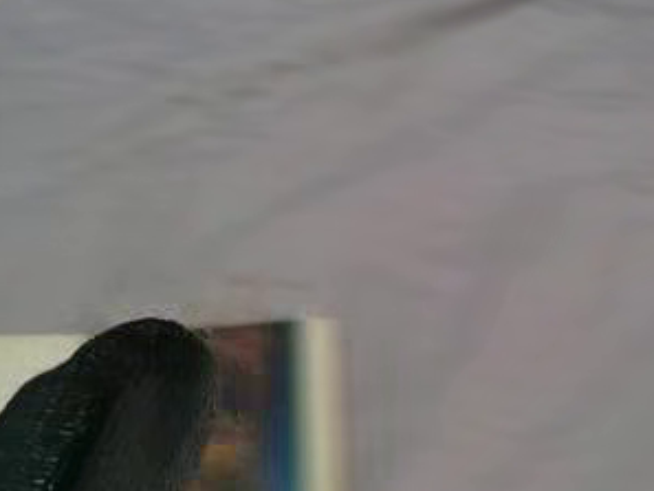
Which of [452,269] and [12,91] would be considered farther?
[12,91]

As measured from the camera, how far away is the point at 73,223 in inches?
24.24

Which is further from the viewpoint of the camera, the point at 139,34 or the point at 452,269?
the point at 139,34

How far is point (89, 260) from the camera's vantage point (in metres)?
0.579

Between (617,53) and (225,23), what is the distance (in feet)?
1.212

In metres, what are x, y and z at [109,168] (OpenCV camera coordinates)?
(-0.158, -0.055, 0.676)

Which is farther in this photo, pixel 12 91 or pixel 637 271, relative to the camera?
pixel 12 91

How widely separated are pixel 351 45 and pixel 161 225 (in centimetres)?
31.4

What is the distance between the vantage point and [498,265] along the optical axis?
1.766 ft

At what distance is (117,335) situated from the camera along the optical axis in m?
0.093

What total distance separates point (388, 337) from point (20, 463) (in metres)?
0.431

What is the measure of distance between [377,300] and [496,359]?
8.4 centimetres

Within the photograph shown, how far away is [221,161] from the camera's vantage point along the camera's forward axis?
66.8 cm

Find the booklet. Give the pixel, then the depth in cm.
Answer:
(238, 481), 42.2 cm

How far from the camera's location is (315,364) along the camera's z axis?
1.582 ft

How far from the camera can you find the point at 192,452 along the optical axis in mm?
99

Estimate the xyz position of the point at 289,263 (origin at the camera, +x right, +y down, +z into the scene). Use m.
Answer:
(-0.023, 0.012, 0.558)

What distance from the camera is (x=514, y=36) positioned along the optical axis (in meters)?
0.829
